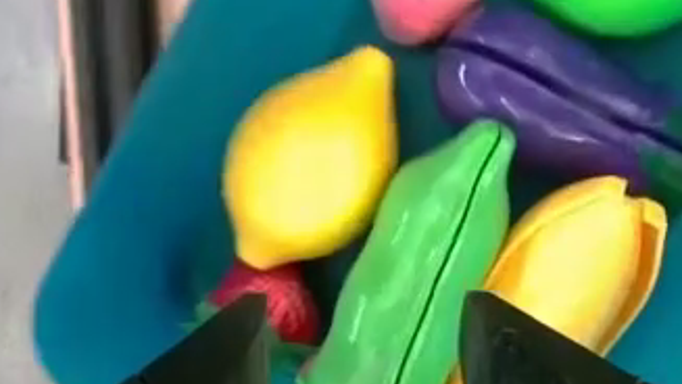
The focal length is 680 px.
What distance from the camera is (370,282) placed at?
149mm

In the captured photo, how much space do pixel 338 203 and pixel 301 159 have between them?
0.044 feet

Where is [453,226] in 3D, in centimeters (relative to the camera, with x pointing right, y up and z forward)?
(2.4, -0.7, 14.6)

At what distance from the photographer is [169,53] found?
0.474 feet

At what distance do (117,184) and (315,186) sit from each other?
0.047 metres

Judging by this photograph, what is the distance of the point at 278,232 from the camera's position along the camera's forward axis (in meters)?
0.159

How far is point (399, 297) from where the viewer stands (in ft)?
0.479

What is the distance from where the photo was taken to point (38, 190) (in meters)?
1.178

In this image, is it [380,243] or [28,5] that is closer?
[380,243]

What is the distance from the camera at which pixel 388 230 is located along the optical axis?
15.2cm

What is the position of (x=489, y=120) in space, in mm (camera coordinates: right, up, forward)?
(33, 16, 154)

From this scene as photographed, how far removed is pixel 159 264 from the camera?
18.7 centimetres

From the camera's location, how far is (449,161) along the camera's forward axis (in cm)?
15.0

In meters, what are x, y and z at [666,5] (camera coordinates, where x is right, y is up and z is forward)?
(0.068, 0.039, 0.145)

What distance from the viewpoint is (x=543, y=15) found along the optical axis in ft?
0.531

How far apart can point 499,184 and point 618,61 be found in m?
0.049

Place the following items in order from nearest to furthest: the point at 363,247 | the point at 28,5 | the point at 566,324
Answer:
the point at 566,324, the point at 363,247, the point at 28,5

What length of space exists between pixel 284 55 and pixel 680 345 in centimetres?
11.6

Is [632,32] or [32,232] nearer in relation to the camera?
[632,32]

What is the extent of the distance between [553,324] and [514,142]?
4.0 cm

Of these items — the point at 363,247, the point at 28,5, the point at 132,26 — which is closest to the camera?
the point at 363,247

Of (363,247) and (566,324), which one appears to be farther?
(363,247)

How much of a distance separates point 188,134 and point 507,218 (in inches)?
3.14
